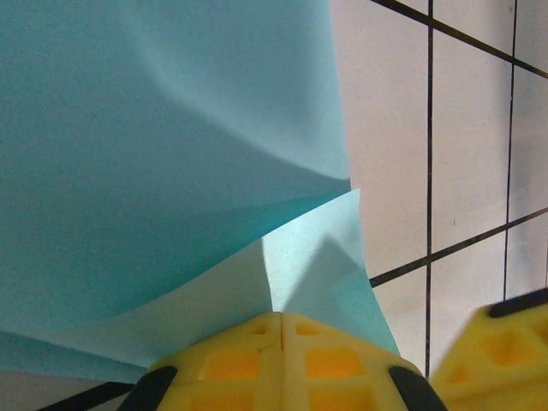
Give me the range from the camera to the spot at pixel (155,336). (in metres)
Its depth is about 0.074 metres.

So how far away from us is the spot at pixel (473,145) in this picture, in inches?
I'd estimate 6.8 inches.

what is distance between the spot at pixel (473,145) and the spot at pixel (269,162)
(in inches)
Straight line: 5.3 inches.

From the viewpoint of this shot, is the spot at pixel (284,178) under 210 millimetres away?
yes

